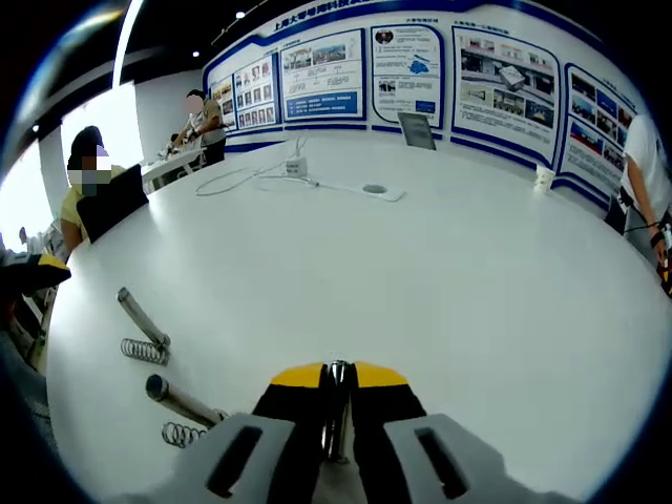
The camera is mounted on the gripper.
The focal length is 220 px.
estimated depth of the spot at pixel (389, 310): 0.16 m
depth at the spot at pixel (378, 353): 0.13 m
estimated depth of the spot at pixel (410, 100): 1.52 m
